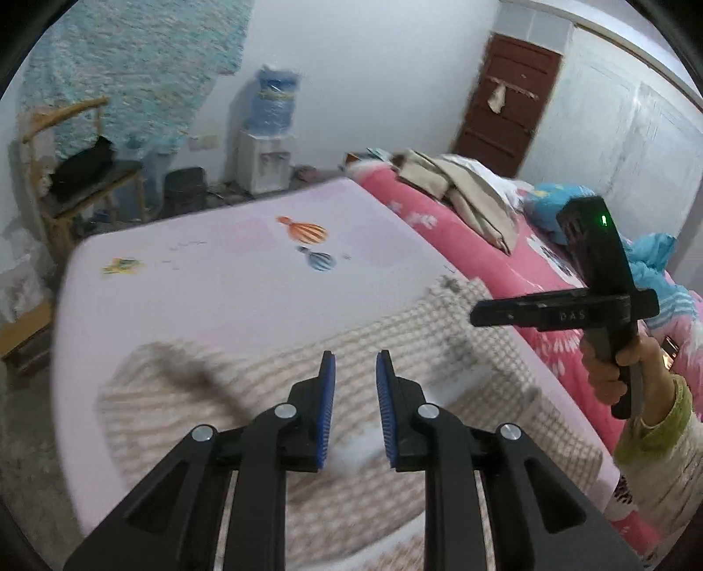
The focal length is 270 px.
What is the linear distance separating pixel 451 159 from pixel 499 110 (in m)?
2.097

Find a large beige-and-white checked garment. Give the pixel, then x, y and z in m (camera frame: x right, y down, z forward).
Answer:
(356, 366), at (0.004, 0.055, 0.205)

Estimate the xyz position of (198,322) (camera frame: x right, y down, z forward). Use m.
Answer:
(-0.154, 0.027, 0.241)

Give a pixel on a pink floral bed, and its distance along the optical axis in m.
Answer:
[483,246], 0.427 m

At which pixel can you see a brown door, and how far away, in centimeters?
[505, 101], 165.3 centimeters

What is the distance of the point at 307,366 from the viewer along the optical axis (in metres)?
0.190

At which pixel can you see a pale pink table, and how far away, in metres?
(211, 281), 0.284 metres

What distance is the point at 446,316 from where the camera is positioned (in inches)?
10.88

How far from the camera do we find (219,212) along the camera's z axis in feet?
1.268

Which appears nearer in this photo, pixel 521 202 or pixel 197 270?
pixel 197 270

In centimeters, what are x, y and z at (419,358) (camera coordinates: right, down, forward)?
(6.0, 5.6, 22.9)

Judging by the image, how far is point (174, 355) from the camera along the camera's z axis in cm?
16.6

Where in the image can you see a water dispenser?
(268, 145)

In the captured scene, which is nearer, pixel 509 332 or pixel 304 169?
pixel 509 332

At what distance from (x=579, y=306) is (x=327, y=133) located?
1738 millimetres

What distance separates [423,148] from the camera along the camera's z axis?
6.834 ft

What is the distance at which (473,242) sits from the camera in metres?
0.428

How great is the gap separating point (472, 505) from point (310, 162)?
71.58 inches

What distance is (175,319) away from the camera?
0.234 metres

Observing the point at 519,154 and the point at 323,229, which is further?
the point at 519,154

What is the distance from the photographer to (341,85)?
1293 millimetres

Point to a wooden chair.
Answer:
[126,175]

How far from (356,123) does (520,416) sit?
6.110ft
